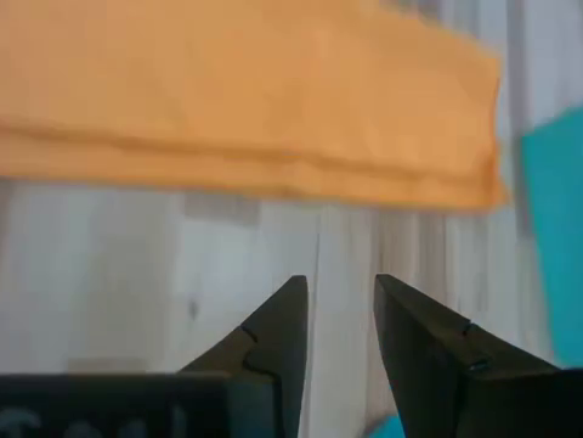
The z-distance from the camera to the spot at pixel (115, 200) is 203 millimetres.
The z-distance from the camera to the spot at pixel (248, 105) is 243 millimetres.
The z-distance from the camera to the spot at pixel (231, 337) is 69 millimetres.
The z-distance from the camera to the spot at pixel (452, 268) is 319 millimetres.
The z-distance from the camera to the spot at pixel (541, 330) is 369 millimetres.
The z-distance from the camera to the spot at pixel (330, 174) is 267 millimetres.
